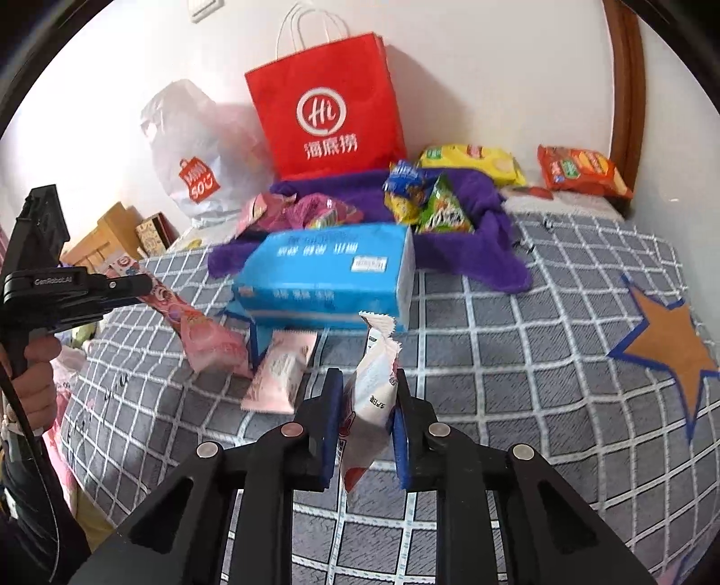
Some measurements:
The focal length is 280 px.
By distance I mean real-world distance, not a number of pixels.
how far apart the point at (250, 466) and the point at (404, 447)
Reply in plain English.
=> 4.5 cm
Seen from the camera, which is farther off, the point at (392, 430) or the point at (404, 447)? Reply in plain English.
=> The point at (392, 430) sits farther back.
distance camera the point at (465, 455)
Reply in plain English.
=> About 6.6 cm.
